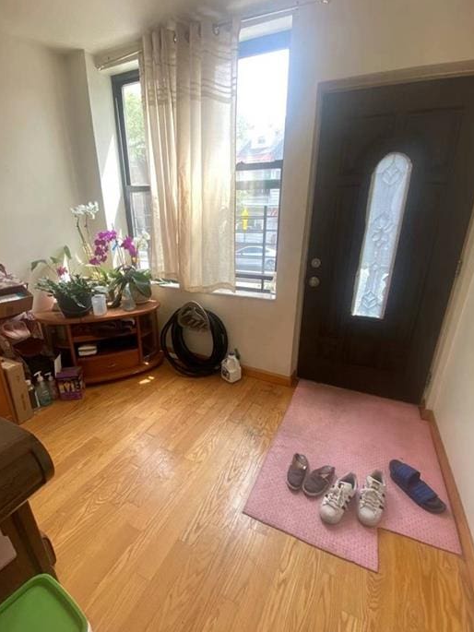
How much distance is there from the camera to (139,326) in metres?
2.43

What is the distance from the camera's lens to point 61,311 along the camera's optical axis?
2151 mm

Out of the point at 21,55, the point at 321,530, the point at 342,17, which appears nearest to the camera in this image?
the point at 321,530

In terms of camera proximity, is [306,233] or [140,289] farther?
[140,289]

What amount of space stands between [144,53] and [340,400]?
2.85m

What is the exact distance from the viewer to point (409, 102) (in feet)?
5.41

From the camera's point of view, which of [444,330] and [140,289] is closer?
[444,330]

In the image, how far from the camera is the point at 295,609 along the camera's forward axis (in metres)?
1.01

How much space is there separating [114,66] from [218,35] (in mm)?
1004

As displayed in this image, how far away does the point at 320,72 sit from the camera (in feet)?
5.69

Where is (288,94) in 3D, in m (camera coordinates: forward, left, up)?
(1.83, -0.32, 1.37)

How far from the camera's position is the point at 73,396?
2115 mm

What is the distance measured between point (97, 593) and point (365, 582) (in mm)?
1014

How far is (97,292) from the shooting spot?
2208 mm

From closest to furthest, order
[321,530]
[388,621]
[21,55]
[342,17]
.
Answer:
1. [388,621]
2. [321,530]
3. [342,17]
4. [21,55]

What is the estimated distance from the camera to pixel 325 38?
5.52 feet

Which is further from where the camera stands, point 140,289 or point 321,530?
point 140,289

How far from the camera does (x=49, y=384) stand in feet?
6.84

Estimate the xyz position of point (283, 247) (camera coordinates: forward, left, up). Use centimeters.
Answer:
(208, -33, 48)

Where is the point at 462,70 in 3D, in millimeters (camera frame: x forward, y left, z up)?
(1528, -1155, 1257)

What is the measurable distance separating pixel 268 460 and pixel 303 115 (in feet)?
6.85

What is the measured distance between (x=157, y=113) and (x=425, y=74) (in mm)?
1664

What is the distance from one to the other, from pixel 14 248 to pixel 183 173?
1.43 m
